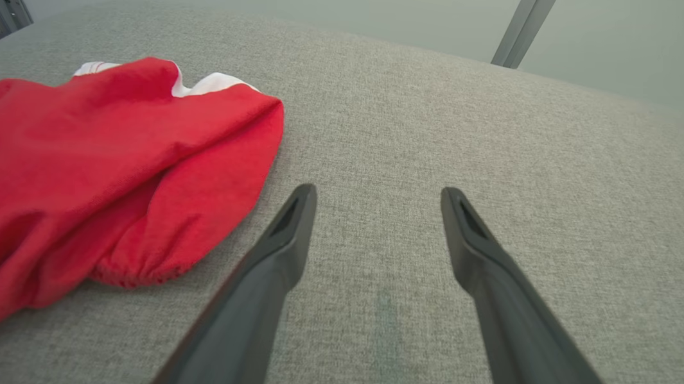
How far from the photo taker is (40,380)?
106 mm

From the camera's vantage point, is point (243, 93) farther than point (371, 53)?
No

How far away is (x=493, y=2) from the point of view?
52.0 cm

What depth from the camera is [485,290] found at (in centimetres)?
7.4

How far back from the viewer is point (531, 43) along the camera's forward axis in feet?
1.89

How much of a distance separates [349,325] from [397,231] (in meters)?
0.05

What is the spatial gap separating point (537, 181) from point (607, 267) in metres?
0.06

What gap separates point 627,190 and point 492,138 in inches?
3.99

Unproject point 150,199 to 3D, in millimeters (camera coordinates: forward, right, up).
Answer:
(120, -70, -3)

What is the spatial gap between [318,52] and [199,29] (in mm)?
101

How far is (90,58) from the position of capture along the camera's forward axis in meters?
0.22

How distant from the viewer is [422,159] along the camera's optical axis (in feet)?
0.64

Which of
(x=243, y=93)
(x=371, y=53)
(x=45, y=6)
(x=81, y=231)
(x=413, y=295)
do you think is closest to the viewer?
(x=81, y=231)

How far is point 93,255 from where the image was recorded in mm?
107

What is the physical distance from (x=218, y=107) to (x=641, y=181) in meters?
0.29

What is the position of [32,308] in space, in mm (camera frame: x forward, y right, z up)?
(119, -113, -42)

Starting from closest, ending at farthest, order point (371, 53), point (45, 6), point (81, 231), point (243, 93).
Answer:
point (81, 231)
point (243, 93)
point (371, 53)
point (45, 6)

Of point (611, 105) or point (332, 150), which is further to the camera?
point (611, 105)

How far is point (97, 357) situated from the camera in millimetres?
112

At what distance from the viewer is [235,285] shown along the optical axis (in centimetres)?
7.4

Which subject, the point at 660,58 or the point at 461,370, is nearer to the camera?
the point at 461,370

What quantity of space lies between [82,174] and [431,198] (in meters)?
0.15

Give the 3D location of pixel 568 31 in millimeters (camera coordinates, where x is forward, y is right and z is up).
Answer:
(554, 437, 310)
